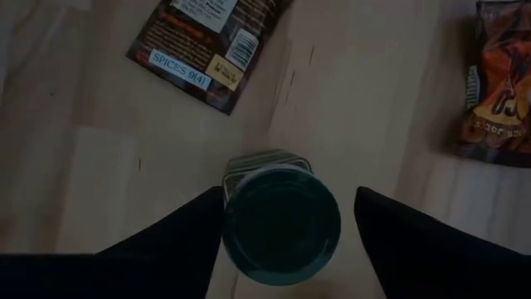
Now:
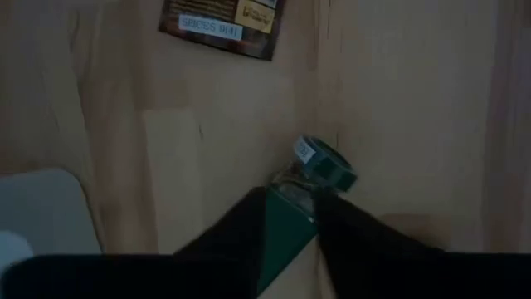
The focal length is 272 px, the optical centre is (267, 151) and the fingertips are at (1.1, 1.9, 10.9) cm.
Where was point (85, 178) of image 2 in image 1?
out of view
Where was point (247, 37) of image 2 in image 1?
[213, 89]
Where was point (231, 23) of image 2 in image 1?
[201, 72]
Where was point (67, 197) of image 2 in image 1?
out of view
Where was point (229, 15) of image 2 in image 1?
[202, 65]
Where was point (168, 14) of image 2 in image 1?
[141, 44]
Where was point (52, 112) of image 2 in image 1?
out of view
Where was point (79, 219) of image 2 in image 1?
out of view
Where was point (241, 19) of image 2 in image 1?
[212, 72]
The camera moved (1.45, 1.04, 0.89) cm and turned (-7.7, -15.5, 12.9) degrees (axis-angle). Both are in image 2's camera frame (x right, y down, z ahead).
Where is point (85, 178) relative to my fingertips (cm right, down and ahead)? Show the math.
In image 1: out of view, so can't triangulate
Estimated depth ≈ 22.8 cm
Right of the camera = (x − centre x) × depth / focal length = (85 − 267) × 22.8 / 272 = -15.3 cm
Down from the camera = (y − centre y) × depth / focal length = (178 − 151) × 22.8 / 272 = 2.3 cm
From the fingertips = (right, down, depth) − fingertips = (-15.3, 2.3, 22.8) − (1.1, 1.9, 10.9) = (-16.4, 0.4, 11.9) cm
Between the fingers? no
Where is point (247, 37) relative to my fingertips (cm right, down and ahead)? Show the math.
In image 1: (213, 89)
Lens distortion: small
Without the rotation = (213, 89) rotated by (7.7, 15.5, -12.9) degrees = (269, 57)
Disparity in x = 269 − 247 = 22 px
Pixels from centre = 269 − 267 = 2 px
Depth = (focal length × move right − pixels from centre × move ahead) / disparity = (272 × 1.45 − 2 × 0.89) / 22 = (394.4 − 1.78) / 22 = 392.62 / 22 = 17.8 cm
Right of the camera = (x − centre x) × depth / focal length = (247 − 267) × 17.8 / 272 = -1.3 cm
Down from the camera = (y − centre y) × depth / focal length = (37 − 151) × 17.8 / 272 = -7.5 cm
From the fingertips = (right, down, depth) − fingertips = (-1.3, -7.5, 17.8) − (1.1, 1.9, 10.9) = (-2.4, -9.4, 6.9) cm
Between the fingers? no
